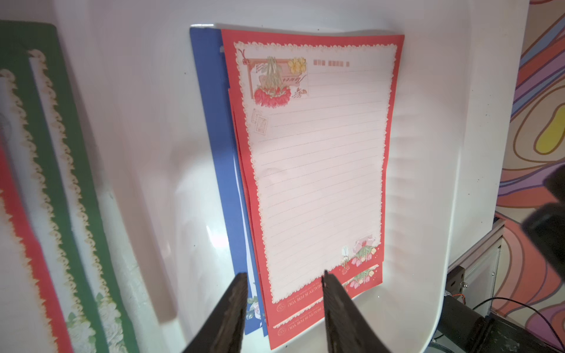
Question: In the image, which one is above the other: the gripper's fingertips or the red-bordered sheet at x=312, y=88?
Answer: the red-bordered sheet at x=312, y=88

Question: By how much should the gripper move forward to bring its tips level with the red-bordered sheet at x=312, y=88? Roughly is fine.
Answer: about 5 inches

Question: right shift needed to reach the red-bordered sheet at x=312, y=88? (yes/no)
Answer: yes

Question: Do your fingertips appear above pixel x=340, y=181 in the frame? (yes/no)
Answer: no

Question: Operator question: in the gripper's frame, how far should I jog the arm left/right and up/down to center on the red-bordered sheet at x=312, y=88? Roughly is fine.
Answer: 1 inch to the right; 3 inches up

